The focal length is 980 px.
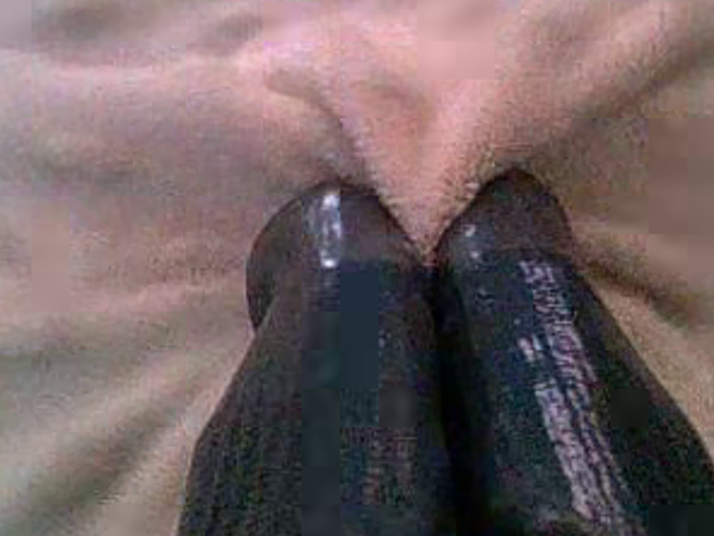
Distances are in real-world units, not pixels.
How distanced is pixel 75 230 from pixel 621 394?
2.79 inches

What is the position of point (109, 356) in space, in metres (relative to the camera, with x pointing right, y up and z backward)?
(-0.026, -0.009, -0.107)

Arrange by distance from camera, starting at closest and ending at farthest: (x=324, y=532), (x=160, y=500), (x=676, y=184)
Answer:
(x=324, y=532), (x=160, y=500), (x=676, y=184)

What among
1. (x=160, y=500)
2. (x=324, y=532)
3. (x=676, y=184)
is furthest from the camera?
(x=676, y=184)

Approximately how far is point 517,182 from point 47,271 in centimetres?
5.5

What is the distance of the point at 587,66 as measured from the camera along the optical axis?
0.111 m

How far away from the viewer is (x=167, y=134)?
0.113m

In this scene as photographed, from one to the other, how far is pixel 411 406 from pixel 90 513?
47mm

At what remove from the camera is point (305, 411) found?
0.064 meters

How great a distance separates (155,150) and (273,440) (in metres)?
0.058

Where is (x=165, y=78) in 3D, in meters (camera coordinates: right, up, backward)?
(-0.023, 0.022, -0.115)

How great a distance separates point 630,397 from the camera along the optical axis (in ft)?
0.215

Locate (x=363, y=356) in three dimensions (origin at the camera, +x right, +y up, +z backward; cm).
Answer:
(0.0, -0.6, -6.7)

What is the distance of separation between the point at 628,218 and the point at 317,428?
6.6 centimetres

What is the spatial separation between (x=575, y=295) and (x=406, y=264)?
14 millimetres

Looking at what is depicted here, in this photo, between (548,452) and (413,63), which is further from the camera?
(413,63)

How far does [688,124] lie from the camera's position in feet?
0.403

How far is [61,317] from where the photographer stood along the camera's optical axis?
0.109 meters

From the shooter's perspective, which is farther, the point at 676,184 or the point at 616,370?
the point at 676,184

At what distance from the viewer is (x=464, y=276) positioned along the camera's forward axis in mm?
78

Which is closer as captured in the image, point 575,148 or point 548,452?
point 548,452

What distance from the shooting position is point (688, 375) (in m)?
0.113

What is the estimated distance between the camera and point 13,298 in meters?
0.110
